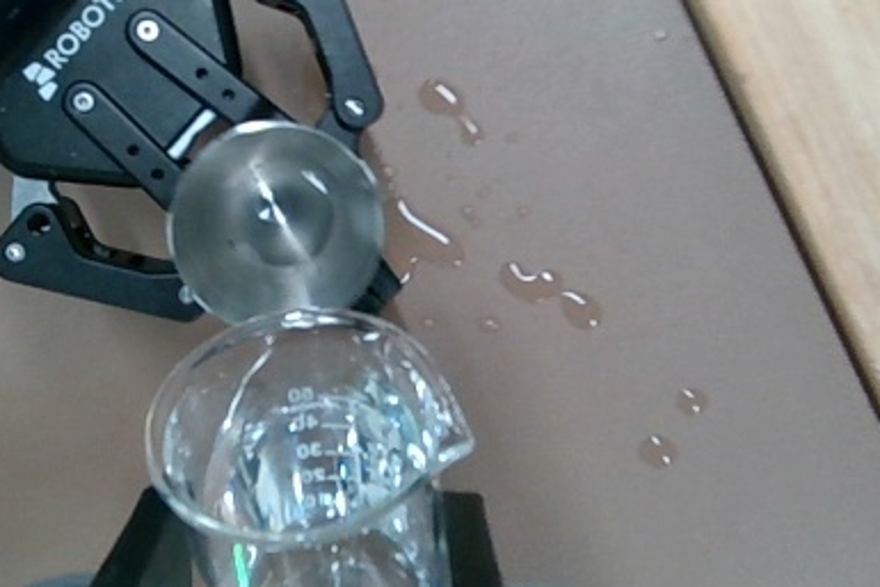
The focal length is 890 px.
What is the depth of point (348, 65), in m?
0.21
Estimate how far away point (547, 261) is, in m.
0.32
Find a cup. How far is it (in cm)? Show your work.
Position in the image: (307, 430)
Opposite edges: (196, 564), (472, 447)
Span in pixels = sqrt((472 - 196)**2 + (564 - 447)**2) = 300 px
True span ~ 5.0 cm
Distance = focal length * true span / span in pixels = 890 * 5.0 / 300 = 14.8 cm
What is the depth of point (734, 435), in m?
0.31
